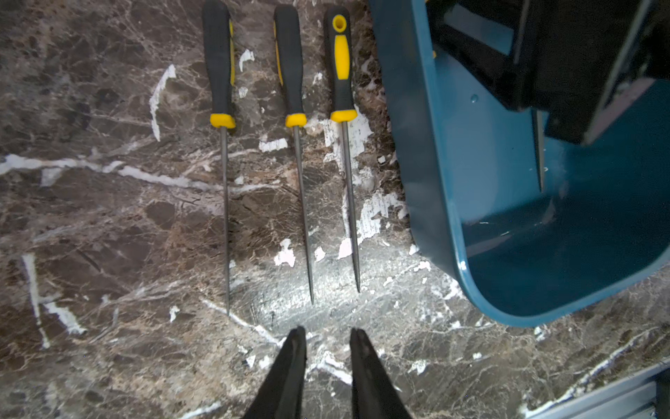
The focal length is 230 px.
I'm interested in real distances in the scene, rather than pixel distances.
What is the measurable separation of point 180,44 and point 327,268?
16.1cm

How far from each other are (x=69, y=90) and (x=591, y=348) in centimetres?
45.7

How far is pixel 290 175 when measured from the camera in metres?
0.159

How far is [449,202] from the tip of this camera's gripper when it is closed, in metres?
0.077

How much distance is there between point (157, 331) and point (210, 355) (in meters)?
0.037

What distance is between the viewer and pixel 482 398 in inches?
8.29

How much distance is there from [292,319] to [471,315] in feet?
0.493

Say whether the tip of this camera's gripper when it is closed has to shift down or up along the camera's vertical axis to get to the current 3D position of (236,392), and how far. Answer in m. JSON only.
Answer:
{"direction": "down", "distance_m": 0.073}

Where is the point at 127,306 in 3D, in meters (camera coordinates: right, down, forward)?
(-0.127, 0.058, 0.149)

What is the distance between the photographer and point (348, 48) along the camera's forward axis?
0.143m

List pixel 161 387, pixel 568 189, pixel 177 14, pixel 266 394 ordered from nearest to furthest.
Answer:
pixel 266 394 < pixel 177 14 < pixel 161 387 < pixel 568 189

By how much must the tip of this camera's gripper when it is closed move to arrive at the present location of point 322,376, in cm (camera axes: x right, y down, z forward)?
(-0.4, 6.9, 8.3)

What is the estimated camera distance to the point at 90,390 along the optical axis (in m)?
0.150

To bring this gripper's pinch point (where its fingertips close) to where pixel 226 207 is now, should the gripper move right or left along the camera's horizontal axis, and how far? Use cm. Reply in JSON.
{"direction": "left", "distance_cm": 6.5}

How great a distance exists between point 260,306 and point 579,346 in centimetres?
30.3

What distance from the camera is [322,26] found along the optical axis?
0.153 m

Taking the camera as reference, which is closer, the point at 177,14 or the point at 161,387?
the point at 177,14

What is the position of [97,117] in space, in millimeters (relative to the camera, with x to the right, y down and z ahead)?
(-133, -50, 135)

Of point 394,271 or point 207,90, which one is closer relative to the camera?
point 207,90

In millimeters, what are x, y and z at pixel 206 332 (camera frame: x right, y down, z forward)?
(-83, 79, 159)

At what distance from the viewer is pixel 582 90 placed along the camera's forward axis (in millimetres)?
71

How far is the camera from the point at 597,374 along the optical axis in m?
0.234

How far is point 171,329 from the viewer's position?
6.11 inches

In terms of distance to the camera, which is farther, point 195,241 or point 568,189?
point 568,189

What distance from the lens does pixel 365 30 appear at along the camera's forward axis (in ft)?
0.517

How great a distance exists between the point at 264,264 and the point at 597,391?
35.4 cm

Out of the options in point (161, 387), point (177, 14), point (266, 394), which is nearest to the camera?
point (266, 394)
